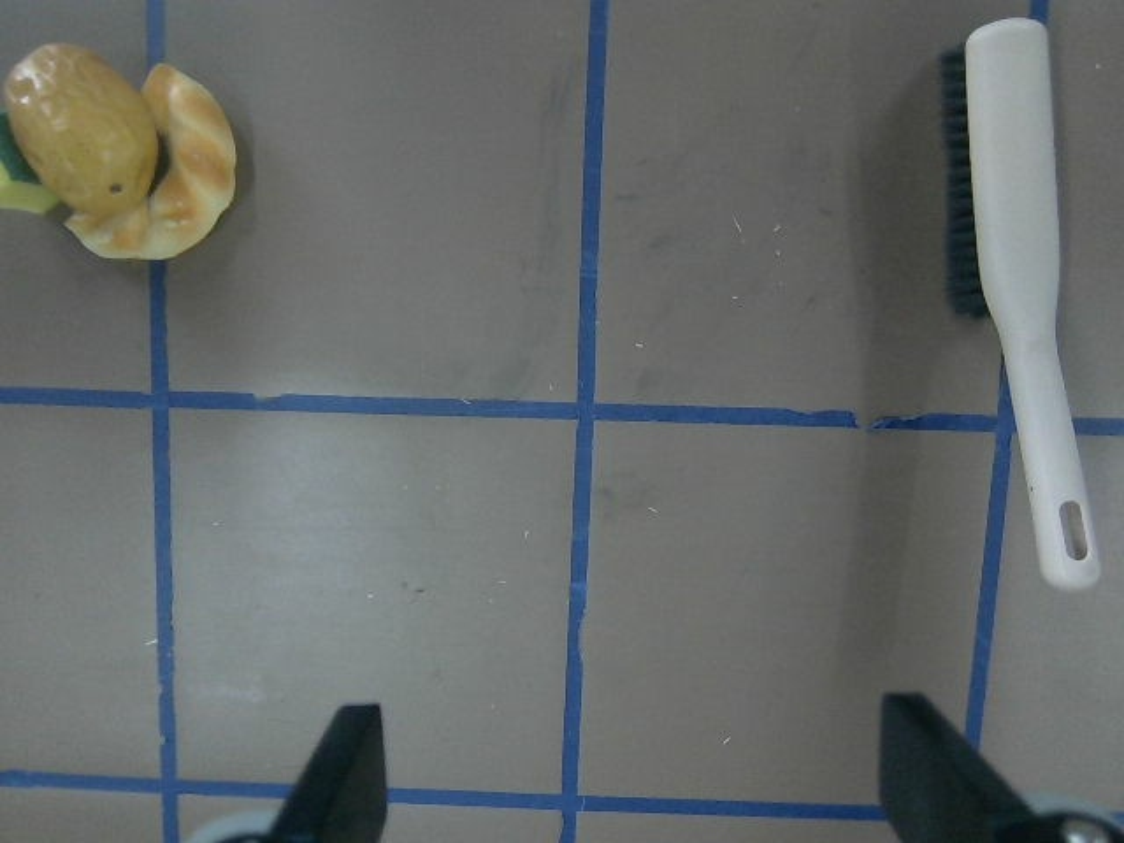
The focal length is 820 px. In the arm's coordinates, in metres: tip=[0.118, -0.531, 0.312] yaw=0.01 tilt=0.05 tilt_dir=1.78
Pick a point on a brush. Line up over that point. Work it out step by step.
Brush: pixel (1005, 244)
Spot straight below the gripper: (597, 497)
Error right in the picture ~ 0.200 m
Error up in the picture ~ 0.129 m
Picture right, in the arm's axes = (cos(yaw), sin(yaw)) = (cos(0.01), sin(0.01)) = (1.000, 0.010)
Picture up, in the arm's axes = (-sin(yaw), cos(yaw)) = (-0.010, 1.000)
Move = error right * picture right + error up * picture up = 0.200 * (1.000, 0.010) + 0.129 * (-0.010, 1.000) = (0.199, 0.131) m
Target = tip + move = (0.118, -0.531) + (0.199, 0.131) = (0.317, -0.400) m
Distance to move = sqrt(0.199**2 + 0.131**2) = 0.238 m
Lined up before moving (within 0.02 m)? 0.238 >= 0.02, so no
